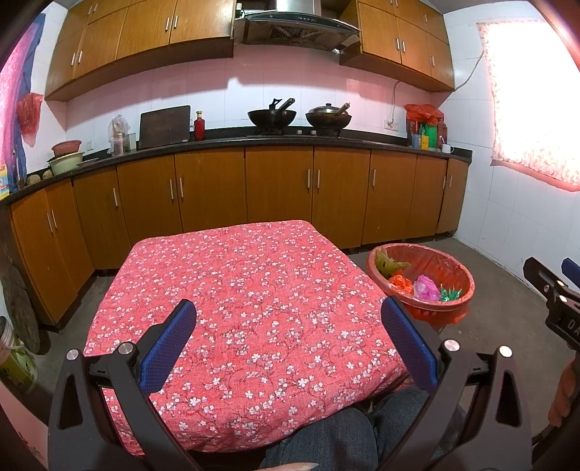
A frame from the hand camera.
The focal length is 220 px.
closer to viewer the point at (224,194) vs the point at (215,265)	The point at (215,265).
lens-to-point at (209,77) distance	1313 millimetres.
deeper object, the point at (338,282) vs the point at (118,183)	The point at (118,183).
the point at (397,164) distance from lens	1331 millimetres.
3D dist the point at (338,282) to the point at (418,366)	365 millimetres.
